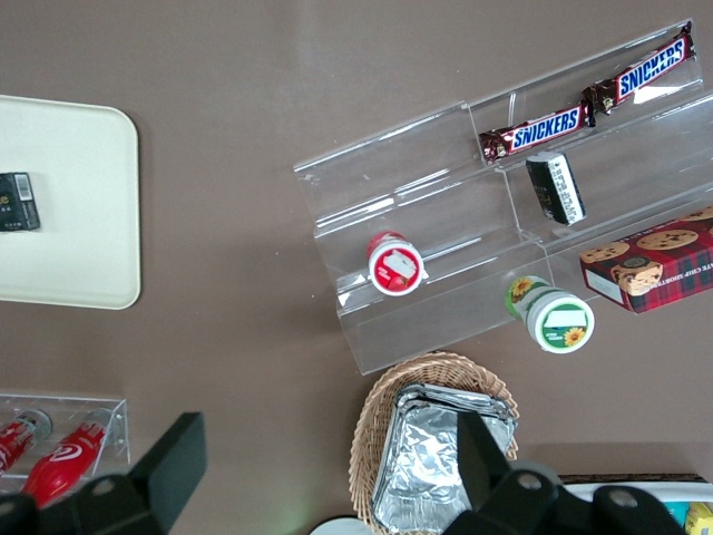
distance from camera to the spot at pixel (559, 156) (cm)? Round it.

43 cm.

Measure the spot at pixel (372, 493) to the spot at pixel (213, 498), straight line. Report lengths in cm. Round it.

25 cm.

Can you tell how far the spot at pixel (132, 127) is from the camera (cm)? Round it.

55 cm.

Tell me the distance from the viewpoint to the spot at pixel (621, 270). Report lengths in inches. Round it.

15 in.

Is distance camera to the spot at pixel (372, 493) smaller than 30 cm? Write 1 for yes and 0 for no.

0

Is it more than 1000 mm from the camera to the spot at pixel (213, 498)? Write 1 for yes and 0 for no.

0

